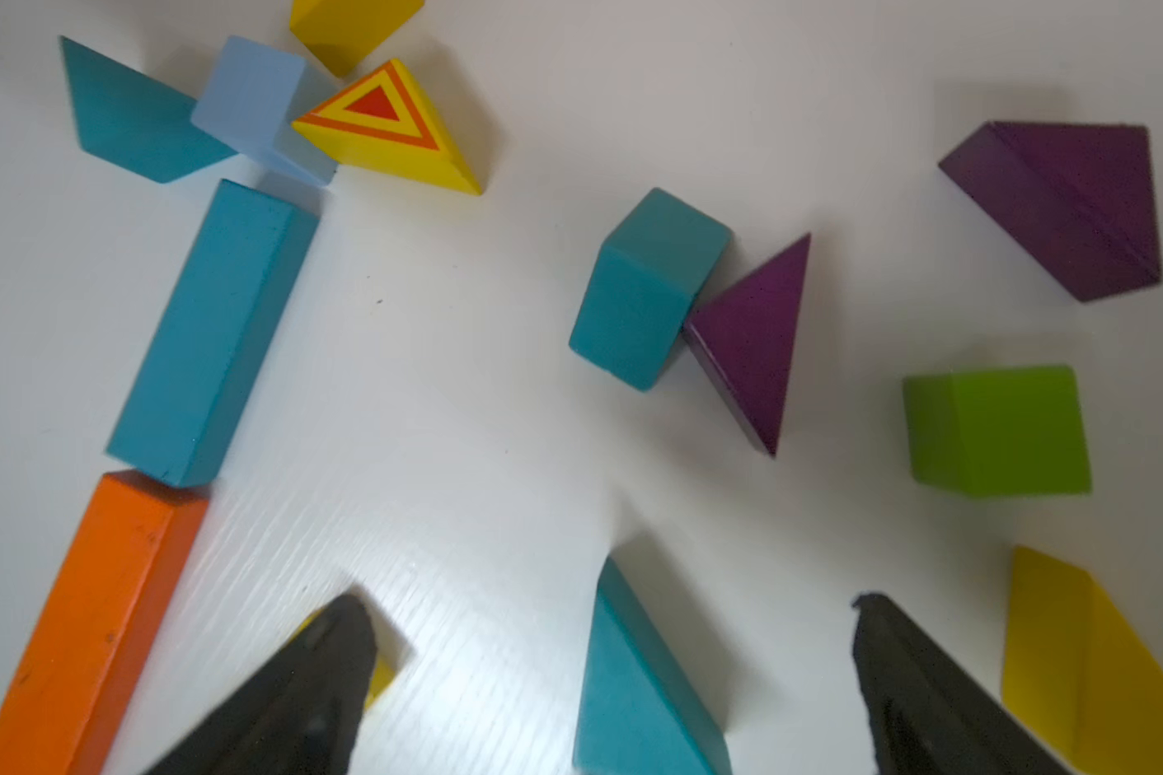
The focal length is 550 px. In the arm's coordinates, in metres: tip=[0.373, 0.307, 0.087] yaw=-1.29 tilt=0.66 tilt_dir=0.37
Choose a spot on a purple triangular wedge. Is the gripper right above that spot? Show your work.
Purple triangular wedge: pixel (742, 327)
Going straight down, the gripper lands at: (620, 546)
Error right in the picture ~ 0.033 m
Error up in the picture ~ 0.058 m
Picture right, in the arm's axes = (cos(yaw), sin(yaw)) = (cos(-1.29), sin(-1.29)) = (0.277, -0.961)
Picture up, in the arm's axes = (-sin(yaw), cos(yaw)) = (0.961, 0.277)
Move = error right * picture right + error up * picture up = 0.033 * (0.277, -0.961) + 0.058 * (0.961, 0.277) = (0.065, -0.016) m
New position = tip + move = (0.373, 0.307) + (0.065, -0.016) = (0.438, 0.291) m
Length of the move = sqrt(0.065**2 + (-0.016)**2) = 0.067 m
Lined up (within 0.02 m)? 0.067 >= 0.02, so no
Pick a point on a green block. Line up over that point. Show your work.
Green block: pixel (995, 426)
Going straight down, the gripper lands at: (620, 546)
Error right in the picture ~ 0.096 m
Error up in the picture ~ 0.035 m
Picture right, in the arm's axes = (cos(yaw), sin(yaw)) = (cos(-1.29), sin(-1.29)) = (0.277, -0.961)
Picture up, in the arm's axes = (-sin(yaw), cos(yaw)) = (0.961, 0.277)
Move = error right * picture right + error up * picture up = 0.096 * (0.277, -0.961) + 0.035 * (0.961, 0.277) = (0.060, -0.083) m
New position = tip + move = (0.373, 0.307) + (0.060, -0.083) = (0.433, 0.224) m
Length of the move = sqrt(0.060**2 + (-0.083)**2) = 0.102 m
Lined up to begin with (within 0.02 m)? 0.102 >= 0.02, so no
